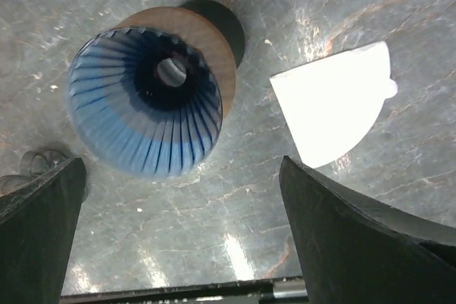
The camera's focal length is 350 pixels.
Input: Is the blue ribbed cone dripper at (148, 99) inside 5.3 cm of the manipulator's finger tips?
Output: no
